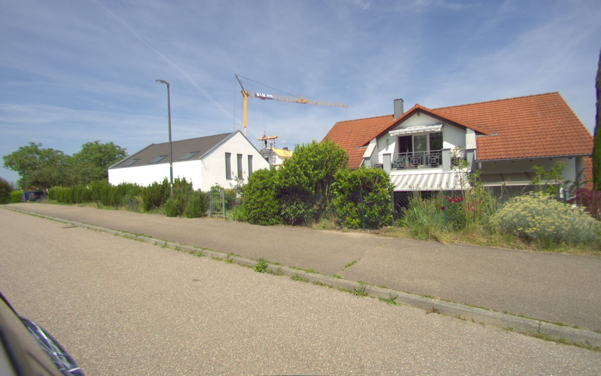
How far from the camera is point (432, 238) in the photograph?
23.1 feet

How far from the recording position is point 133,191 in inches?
761

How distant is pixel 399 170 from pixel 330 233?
904 centimetres

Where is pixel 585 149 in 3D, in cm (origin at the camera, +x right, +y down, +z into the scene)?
(1129, -141, 1217)

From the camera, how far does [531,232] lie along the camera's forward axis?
19.7 feet

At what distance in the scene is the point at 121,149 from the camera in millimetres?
48847

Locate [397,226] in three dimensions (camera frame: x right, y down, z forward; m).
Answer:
(2.99, 1.12, 9.21)

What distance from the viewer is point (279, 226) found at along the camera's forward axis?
33.3 ft

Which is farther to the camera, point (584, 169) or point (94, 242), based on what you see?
point (584, 169)

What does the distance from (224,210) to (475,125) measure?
13857 millimetres

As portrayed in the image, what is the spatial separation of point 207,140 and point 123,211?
12810 millimetres

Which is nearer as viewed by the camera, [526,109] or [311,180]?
[311,180]

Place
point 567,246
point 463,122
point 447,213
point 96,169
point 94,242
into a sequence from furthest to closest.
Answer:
point 96,169, point 463,122, point 94,242, point 447,213, point 567,246

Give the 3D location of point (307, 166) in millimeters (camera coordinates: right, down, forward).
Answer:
(359, -596, 9330)

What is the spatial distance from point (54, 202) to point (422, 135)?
33705 millimetres

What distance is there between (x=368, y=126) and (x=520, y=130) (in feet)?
28.3

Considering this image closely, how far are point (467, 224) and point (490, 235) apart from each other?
84 centimetres

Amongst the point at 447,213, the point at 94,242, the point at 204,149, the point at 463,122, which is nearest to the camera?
the point at 447,213

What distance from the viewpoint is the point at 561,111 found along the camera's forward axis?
15.5 meters

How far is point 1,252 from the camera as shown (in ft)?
25.8

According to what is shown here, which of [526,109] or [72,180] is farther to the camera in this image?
[72,180]

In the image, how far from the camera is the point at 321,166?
32.3 feet

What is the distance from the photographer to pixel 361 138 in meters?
19.8
